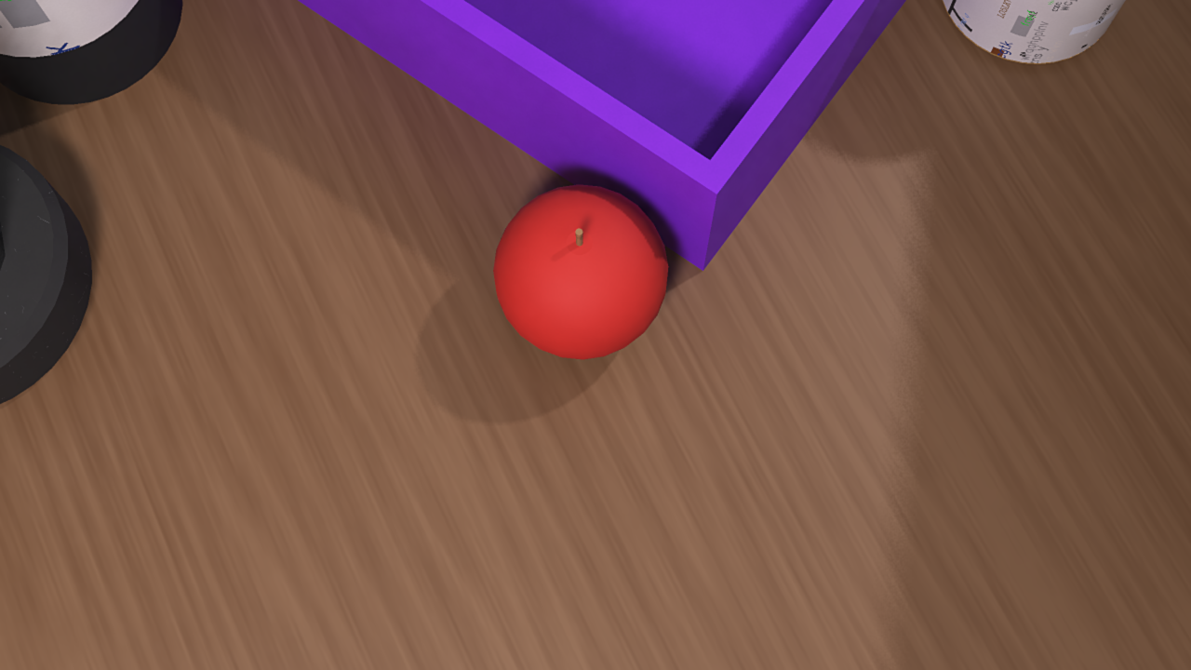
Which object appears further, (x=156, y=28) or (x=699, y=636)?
(x=156, y=28)

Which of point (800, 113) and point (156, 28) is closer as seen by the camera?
point (800, 113)

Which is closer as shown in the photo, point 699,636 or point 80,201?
point 699,636

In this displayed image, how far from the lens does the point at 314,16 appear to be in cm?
61.3

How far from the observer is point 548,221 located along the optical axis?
52.2cm

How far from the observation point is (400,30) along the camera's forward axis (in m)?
0.568

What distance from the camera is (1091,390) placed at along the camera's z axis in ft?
1.839

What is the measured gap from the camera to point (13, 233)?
0.546 metres

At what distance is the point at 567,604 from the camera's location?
1.760 feet

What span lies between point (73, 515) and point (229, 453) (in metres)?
0.061

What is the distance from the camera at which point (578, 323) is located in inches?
20.43

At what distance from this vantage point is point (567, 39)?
605 mm

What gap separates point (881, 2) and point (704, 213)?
11.6 centimetres

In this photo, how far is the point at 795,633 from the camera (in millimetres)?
533

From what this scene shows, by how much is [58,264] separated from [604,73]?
0.739 feet

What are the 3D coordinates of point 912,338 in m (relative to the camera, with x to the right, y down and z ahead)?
(0.122, 0.001, 0.567)

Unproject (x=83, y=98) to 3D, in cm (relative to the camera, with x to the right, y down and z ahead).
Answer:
(-20.8, -9.6, 59.7)

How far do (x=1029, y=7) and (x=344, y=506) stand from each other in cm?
32.2

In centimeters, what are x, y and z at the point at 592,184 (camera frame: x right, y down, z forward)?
(-0.1, -5.9, 57.5)

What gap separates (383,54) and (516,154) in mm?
71

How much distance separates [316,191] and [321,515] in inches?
5.18
